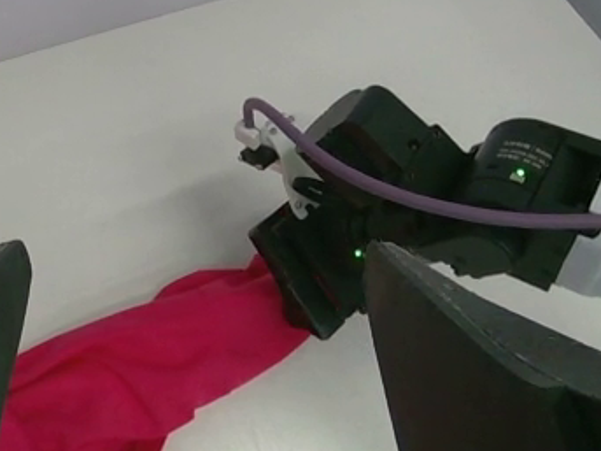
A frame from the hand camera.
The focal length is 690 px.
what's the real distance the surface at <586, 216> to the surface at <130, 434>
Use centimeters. ~35.0 cm
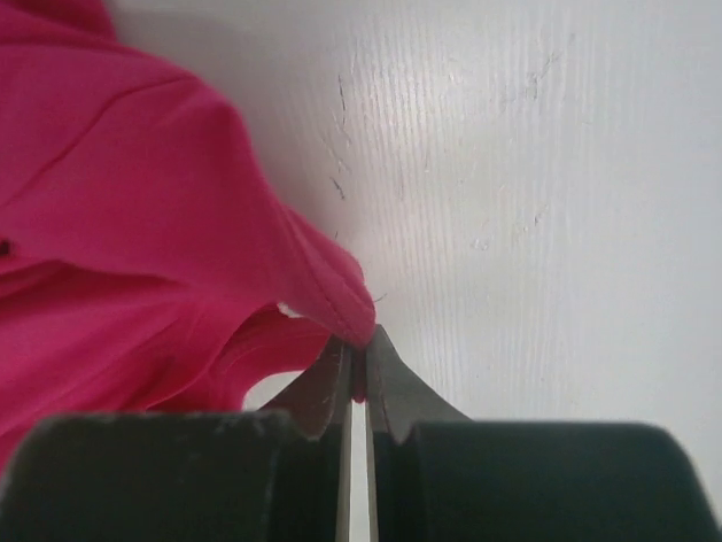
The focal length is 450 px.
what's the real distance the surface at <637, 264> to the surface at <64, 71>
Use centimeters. ~28.1 cm
